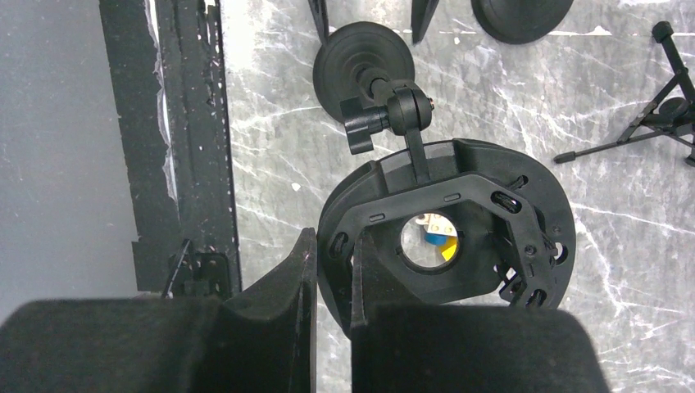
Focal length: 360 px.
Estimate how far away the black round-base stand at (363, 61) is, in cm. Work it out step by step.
True span ≈ 10.7 cm
Endpoints: (315, 92), (400, 38)
Apparent span = √((400 − 315)² + (92 − 38)²) = 101 px
Distance = focal length × true span / apparent span = 360 × 10.7 / 101 = 38.1 cm
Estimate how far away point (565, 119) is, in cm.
41.9
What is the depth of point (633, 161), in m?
0.435
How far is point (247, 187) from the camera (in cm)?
42.0
